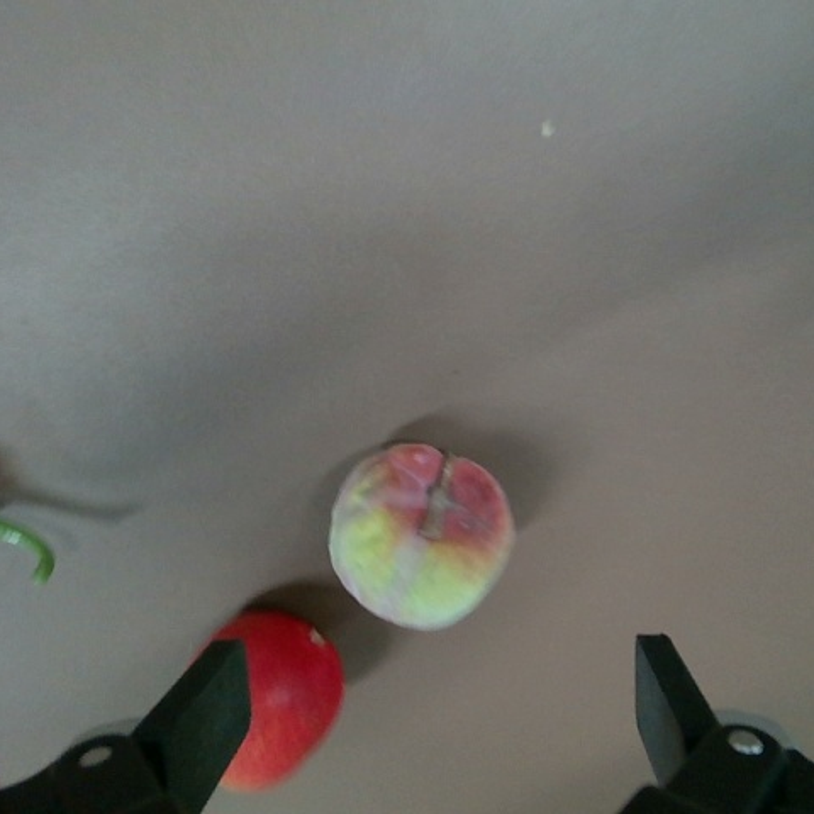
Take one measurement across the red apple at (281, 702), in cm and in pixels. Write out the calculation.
Real size ≈ 7.3 cm
Endpoints: (275, 611), (286, 776)
Size in the image = √((286 - 275)² + (776 - 611)²) = 165 px
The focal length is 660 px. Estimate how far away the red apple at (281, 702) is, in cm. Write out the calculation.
Depth = focal length · real size / size in the image = 660 · 7.3 / 165 = 29.2 cm
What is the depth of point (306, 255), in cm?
26.5
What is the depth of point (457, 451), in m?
0.306
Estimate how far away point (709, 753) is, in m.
0.102
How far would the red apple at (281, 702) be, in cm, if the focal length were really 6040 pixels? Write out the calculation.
Depth = focal length · real size / size in the image = 6040 · 7.3 / 165 = 267.2 cm
